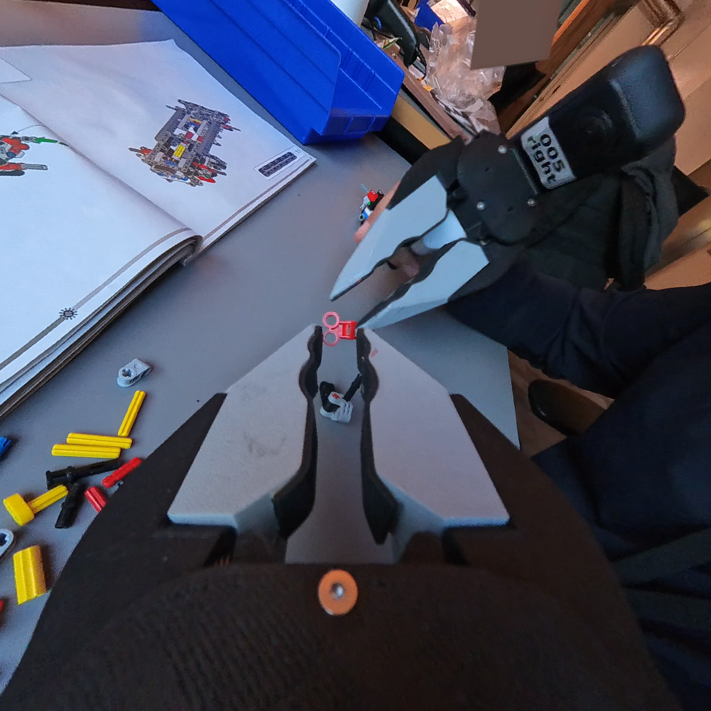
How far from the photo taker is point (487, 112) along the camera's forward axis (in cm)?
85.7

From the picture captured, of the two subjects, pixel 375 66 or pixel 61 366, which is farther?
pixel 375 66

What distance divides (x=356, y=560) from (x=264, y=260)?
0.726 ft

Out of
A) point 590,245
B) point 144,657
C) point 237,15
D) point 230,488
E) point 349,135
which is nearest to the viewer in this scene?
point 144,657

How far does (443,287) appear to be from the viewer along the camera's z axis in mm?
217

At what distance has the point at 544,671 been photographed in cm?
4.3

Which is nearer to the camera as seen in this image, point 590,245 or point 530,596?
point 530,596

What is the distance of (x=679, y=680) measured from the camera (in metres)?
0.198

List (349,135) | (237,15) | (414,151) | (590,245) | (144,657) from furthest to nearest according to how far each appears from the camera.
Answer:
(590,245) → (414,151) → (349,135) → (237,15) → (144,657)

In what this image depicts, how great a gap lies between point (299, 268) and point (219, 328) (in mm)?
103

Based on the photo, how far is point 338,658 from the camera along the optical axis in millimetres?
43

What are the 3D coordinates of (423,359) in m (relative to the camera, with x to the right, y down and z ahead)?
(0.063, 0.004, 0.316)

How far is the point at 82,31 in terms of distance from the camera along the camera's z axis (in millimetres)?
297

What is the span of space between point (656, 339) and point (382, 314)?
30.9 centimetres

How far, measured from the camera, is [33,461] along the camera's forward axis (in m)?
0.127

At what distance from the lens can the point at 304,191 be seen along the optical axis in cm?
36.4

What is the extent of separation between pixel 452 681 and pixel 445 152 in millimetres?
248

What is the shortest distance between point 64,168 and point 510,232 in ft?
0.881

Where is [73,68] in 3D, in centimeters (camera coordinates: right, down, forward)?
(-22.3, -22.6, 25.6)

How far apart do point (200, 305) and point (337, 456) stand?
5.13 inches

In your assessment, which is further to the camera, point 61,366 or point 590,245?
point 590,245

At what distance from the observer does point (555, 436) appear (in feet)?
1.745

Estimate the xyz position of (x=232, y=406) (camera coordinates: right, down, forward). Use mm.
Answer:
(-34, 14, 88)
